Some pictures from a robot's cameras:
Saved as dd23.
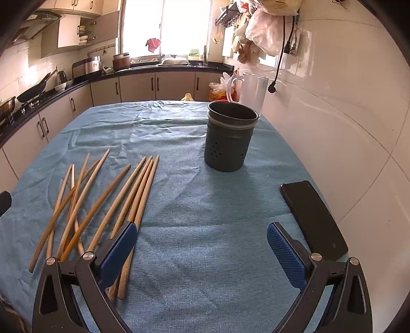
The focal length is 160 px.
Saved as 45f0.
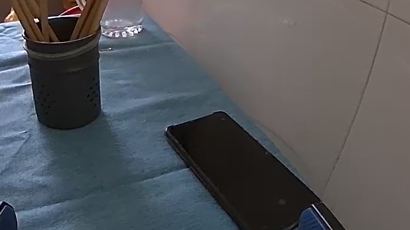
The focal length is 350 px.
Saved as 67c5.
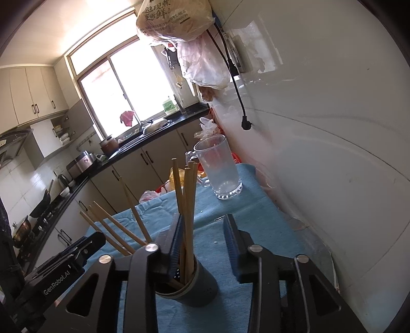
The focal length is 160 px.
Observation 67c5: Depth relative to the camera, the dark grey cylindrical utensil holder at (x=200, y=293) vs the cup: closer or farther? Closer.
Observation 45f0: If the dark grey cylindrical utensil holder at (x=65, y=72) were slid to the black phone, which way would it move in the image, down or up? Down.
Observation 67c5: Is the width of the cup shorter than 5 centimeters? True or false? False.
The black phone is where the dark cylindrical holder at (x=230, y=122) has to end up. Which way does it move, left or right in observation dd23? Right.
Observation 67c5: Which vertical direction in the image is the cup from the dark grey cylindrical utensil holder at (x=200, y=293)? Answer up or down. Up.
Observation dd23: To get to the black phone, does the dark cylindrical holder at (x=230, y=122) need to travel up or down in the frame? Down.
